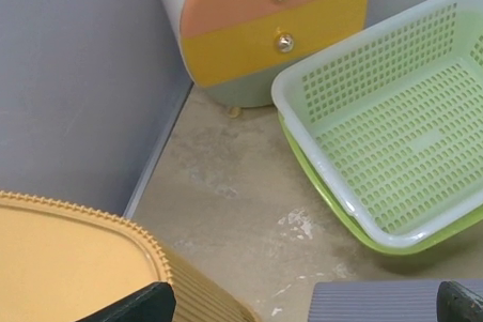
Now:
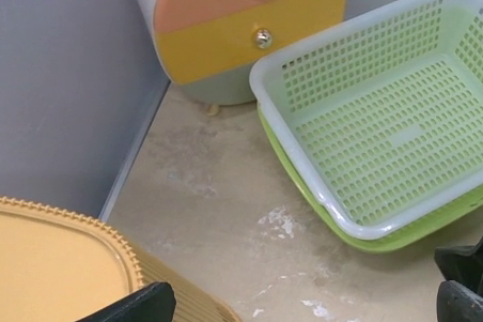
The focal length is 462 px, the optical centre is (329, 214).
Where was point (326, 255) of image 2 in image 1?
[344, 256]
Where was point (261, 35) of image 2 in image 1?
[283, 40]
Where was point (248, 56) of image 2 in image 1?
[270, 60]
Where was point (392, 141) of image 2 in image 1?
[411, 144]
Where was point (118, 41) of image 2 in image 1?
[144, 44]
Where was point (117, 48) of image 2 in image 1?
[143, 52]
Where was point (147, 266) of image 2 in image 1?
[175, 265]
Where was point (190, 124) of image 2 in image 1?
[212, 126]
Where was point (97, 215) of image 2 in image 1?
[123, 214]
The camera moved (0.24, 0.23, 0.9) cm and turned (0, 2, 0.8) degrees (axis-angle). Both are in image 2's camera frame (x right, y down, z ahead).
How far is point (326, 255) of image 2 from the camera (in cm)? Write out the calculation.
Match in image 1: (344, 256)
Lens distortion: small
With the camera's turn undone = (344, 256) rotated by (0, -2, -0.8) degrees = (328, 256)
Shift in x = 328 − 326 = 2 px, too small to triangulate
Depth ≈ 57.0 cm
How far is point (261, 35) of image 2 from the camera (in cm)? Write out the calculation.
Match in image 1: (283, 40)
Lens distortion: small
With the camera's turn undone = (283, 40) rotated by (0, -2, -0.8) degrees = (264, 40)
Shift in y = 40 − 35 = 5 px, too small to triangulate
Depth ≈ 52.3 cm
